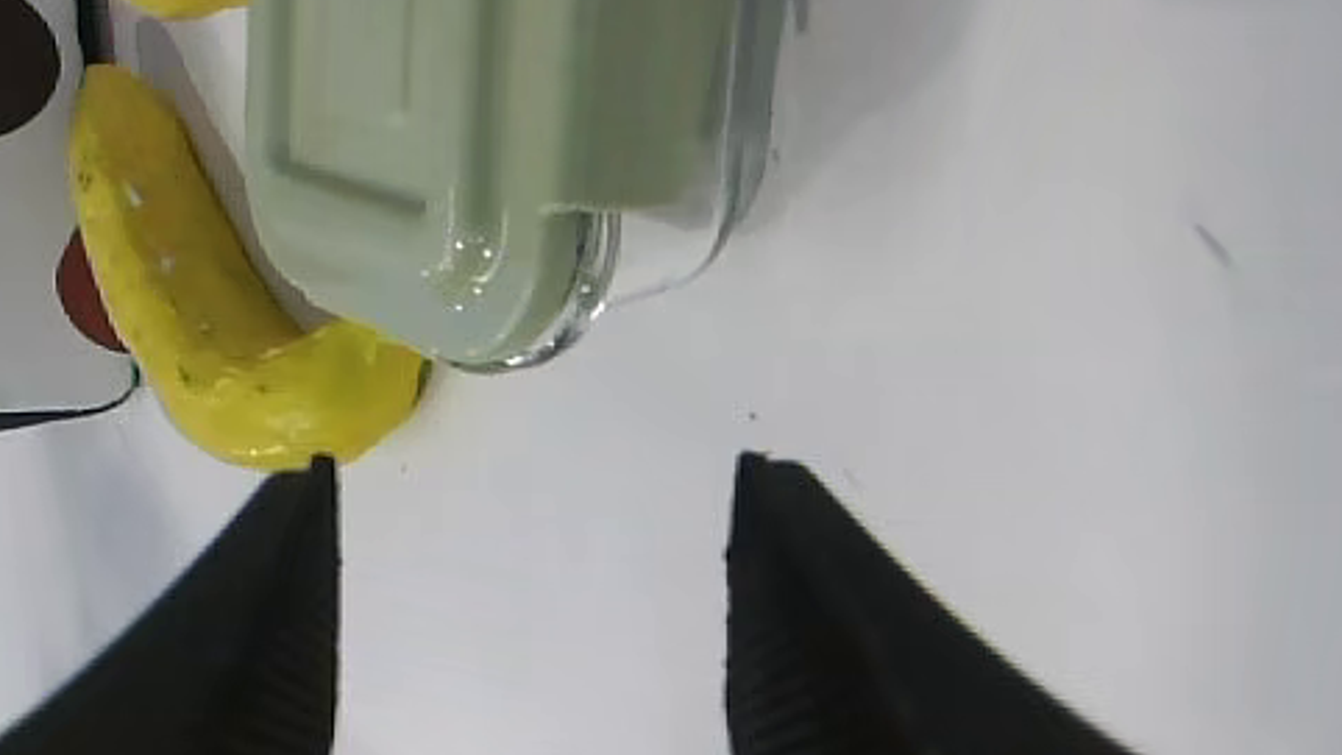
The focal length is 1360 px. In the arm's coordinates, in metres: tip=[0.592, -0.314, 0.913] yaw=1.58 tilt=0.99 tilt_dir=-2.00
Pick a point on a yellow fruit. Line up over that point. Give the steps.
Yellow fruit: at (263, 394)
Going straight down, the gripper lands at: (1152, 416)
Gap right in the image ≈ -0.200 m
Gap up in the image ≈ -0.020 m
Image right, in the arm's axes = (cos(yaw), sin(yaw)) = (cos(1.58), sin(1.58)) = (-0.009, 1.000)
Image up, in the arm's axes = (-sin(yaw), cos(yaw)) = (-1.000, -0.009)
Move = gap right × image right + gap up × image up = -0.200 × (-0.009, 1.000) + (-0.020) × (-1.000, -0.009) = (0.022, -0.200) m
Goal = tip + move = (0.592, -0.314) + (0.022, -0.200) = (0.614, -0.514) m
Distance to move = √(0.022² + (-0.200)²) = 0.201 m
Already lined up (within 0.02 m)? 0.201 ≥ 0.02, so no
